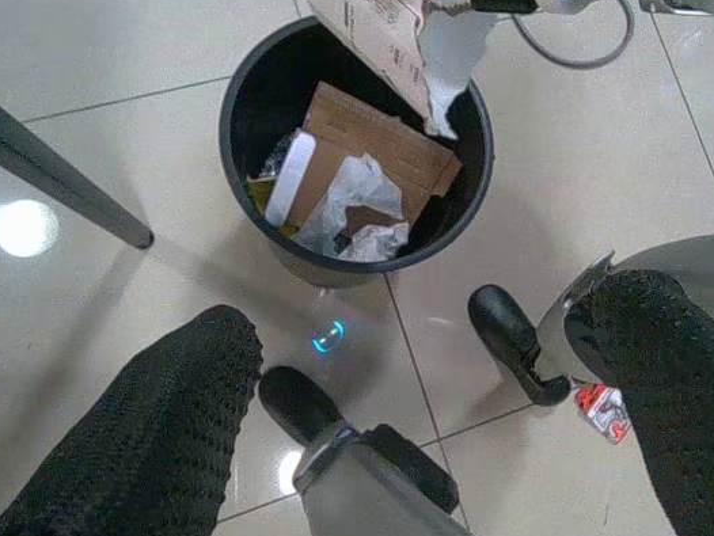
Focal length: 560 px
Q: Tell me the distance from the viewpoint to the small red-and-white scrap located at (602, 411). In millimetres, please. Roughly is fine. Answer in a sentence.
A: The z-distance from the camera to the small red-and-white scrap located at (602, 411) is 720 mm.
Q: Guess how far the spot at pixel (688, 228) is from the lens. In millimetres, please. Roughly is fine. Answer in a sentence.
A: The distance from the camera to the spot at pixel (688, 228) is 802 mm.
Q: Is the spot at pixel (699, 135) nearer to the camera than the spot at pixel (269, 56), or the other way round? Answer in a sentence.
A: In the depth comparison of the spot at pixel (269, 56) and the spot at pixel (699, 135), the closer one is the spot at pixel (269, 56).
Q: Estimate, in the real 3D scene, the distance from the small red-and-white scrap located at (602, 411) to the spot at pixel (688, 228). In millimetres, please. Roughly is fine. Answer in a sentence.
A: The 3D distance between the small red-and-white scrap located at (602, 411) and the spot at pixel (688, 228) comes to 315 mm.
